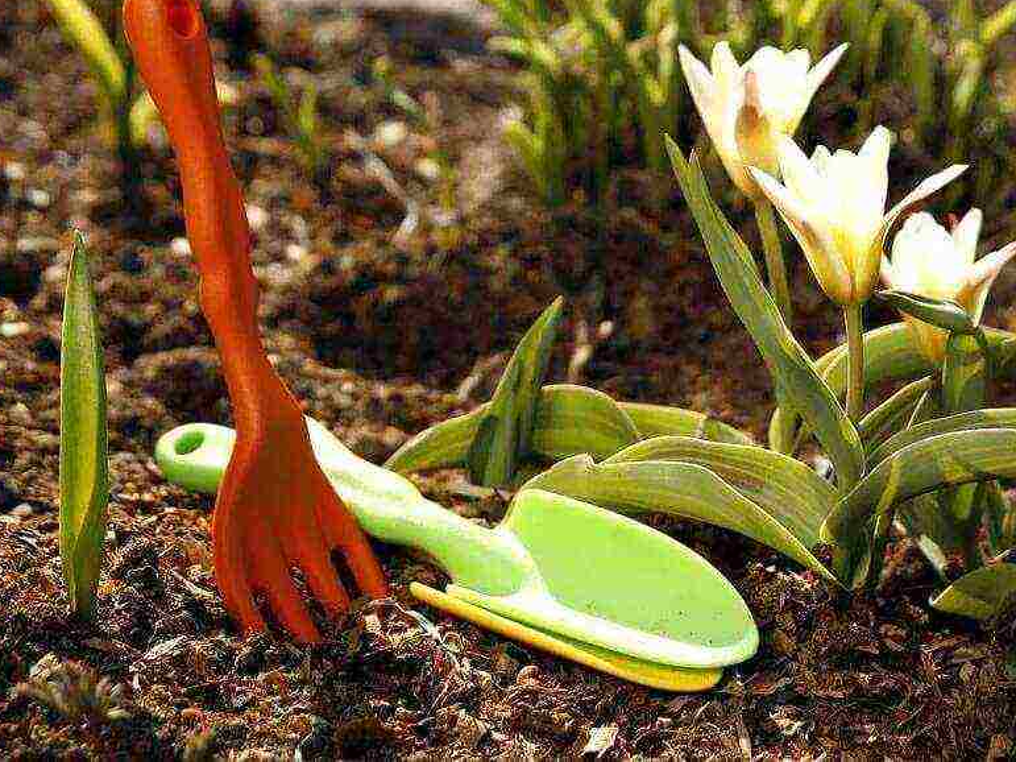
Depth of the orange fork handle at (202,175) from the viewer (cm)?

It's roughly 57.3 cm from the lens.

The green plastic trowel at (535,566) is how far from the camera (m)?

Depth: 0.626 m.

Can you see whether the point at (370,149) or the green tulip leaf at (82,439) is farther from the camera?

The point at (370,149) sits farther back.

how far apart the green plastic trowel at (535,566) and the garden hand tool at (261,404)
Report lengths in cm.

Approximately 9.5 cm.

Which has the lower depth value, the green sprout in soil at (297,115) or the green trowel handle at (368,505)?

The closer one is the green trowel handle.

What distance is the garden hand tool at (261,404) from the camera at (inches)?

23.4 in from the camera.

